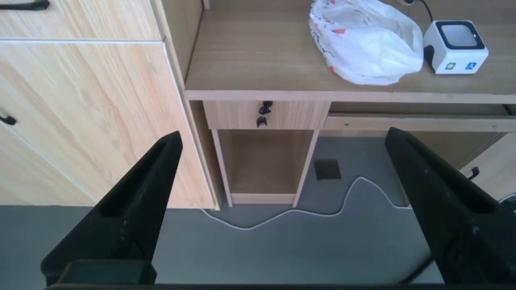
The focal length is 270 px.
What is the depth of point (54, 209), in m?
1.09
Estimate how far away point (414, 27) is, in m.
0.62
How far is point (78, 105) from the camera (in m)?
0.59
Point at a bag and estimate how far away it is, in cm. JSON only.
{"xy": [367, 40], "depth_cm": 52.6}
